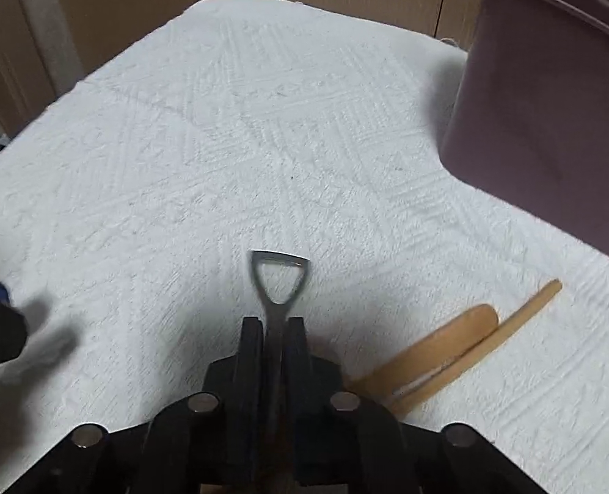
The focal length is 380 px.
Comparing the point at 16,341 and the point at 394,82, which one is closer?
the point at 16,341

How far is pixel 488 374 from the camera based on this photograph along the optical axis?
125 millimetres

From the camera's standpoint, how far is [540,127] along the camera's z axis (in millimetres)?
132

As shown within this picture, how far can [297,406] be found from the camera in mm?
82

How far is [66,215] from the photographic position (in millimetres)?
156

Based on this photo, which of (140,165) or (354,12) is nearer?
(140,165)

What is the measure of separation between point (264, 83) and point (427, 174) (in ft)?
0.371

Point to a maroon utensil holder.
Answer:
(598, 124)

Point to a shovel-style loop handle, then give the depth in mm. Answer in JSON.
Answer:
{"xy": [278, 273], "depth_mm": 146}

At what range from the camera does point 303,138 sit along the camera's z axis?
18.7 centimetres

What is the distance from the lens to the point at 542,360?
0.127 metres

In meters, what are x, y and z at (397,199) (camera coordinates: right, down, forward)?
(0.043, -0.022, 0.168)

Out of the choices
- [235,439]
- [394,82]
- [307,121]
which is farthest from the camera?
[394,82]

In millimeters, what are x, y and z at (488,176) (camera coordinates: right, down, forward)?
(91, -33, 167)

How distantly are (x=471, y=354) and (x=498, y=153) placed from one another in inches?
3.58

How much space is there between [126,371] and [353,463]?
91mm

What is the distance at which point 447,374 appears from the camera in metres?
0.125

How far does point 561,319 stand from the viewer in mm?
137

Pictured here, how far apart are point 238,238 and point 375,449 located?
10.6 cm
